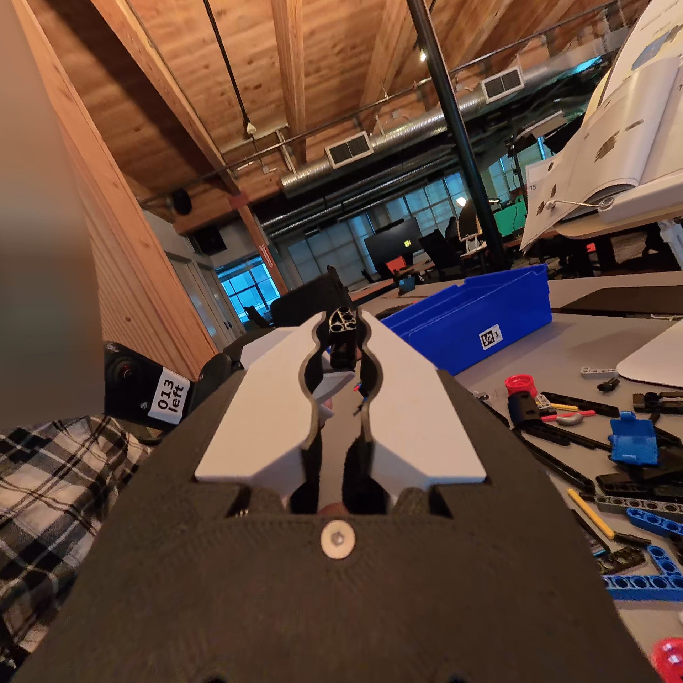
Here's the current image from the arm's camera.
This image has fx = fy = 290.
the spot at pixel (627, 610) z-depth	0.15 metres
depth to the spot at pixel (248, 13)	2.62 metres
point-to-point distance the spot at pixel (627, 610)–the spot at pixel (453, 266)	2.87 metres
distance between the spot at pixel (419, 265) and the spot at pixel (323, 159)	2.31 metres
